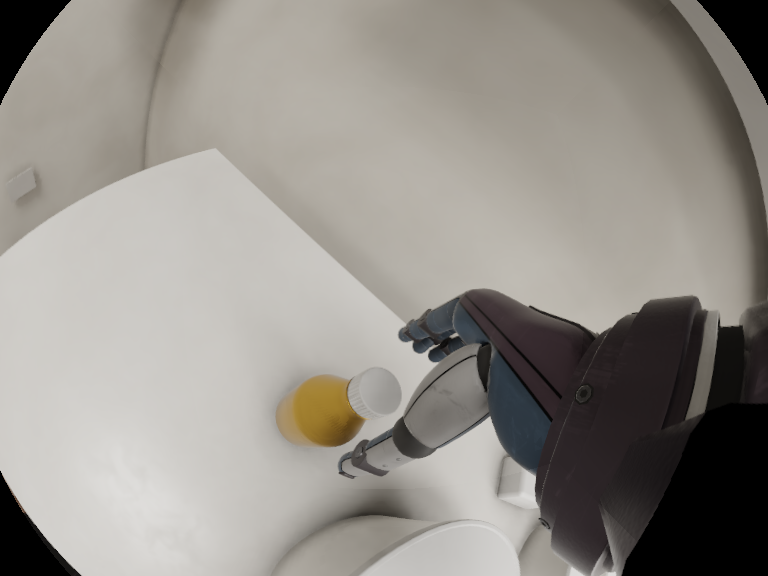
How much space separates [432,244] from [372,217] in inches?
6.06

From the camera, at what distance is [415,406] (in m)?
0.078

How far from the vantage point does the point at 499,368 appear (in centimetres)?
6.1

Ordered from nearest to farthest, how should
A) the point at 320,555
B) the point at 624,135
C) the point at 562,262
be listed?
the point at 320,555, the point at 624,135, the point at 562,262

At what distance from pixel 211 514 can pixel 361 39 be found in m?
0.777

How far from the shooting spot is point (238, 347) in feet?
0.847

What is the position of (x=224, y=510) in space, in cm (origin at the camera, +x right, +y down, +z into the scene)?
(-15.6, 21.7, 14.7)

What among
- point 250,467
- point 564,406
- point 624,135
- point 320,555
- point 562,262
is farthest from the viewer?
point 562,262

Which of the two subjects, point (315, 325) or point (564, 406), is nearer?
point (564, 406)

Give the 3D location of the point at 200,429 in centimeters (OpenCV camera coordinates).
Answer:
(-18.4, 14.2, 18.3)

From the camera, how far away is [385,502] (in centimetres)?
24.4

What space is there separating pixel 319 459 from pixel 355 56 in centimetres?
69.7

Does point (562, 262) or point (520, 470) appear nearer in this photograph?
point (520, 470)

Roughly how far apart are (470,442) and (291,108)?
81.7 cm

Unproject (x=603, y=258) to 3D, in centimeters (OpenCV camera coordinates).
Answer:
(48.0, -6.4, 41.4)

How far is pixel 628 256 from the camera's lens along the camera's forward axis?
0.381 meters

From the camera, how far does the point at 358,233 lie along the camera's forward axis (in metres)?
0.626

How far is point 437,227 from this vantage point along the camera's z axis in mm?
542

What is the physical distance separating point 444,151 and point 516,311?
1.536 ft

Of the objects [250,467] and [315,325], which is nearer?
[250,467]

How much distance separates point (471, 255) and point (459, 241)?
0.138 feet

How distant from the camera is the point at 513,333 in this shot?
6.5 cm

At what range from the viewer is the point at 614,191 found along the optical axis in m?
0.337
